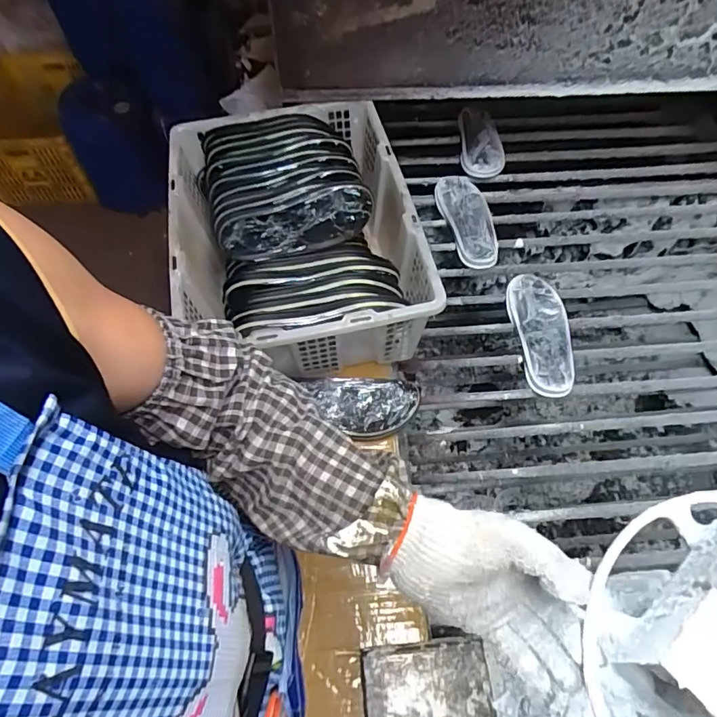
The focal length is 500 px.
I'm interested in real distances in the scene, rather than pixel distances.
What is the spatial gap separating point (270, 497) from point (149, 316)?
0.573ft

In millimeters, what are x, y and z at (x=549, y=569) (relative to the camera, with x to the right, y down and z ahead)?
(133, 147, 348)

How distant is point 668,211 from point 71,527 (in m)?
1.300

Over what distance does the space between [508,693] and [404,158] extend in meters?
1.045

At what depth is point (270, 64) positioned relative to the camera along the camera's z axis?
1.197 metres

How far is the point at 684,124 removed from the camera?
49.23 inches

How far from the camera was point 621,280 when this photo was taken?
124.8 cm

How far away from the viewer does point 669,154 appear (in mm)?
1168

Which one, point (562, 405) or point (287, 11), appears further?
point (562, 405)

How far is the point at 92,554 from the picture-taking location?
0.239 meters

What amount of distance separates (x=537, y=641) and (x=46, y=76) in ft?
9.125

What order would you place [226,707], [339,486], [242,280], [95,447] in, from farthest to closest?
[242,280]
[339,486]
[226,707]
[95,447]

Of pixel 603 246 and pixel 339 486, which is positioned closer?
pixel 339 486

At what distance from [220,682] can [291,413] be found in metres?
0.194

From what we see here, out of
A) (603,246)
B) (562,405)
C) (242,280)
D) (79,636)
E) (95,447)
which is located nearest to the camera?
(79,636)

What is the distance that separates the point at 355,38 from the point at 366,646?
91.7 centimetres

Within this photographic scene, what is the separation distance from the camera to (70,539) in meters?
0.229

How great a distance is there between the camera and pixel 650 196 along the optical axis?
3.733 feet

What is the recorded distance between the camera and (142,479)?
0.289 metres

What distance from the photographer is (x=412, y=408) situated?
2.392 ft

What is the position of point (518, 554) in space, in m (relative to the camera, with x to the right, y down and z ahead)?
(0.112, 0.138, 0.351)

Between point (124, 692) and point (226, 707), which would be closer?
point (124, 692)

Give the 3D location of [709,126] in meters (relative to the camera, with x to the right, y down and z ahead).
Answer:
(0.902, -0.597, 1.285)
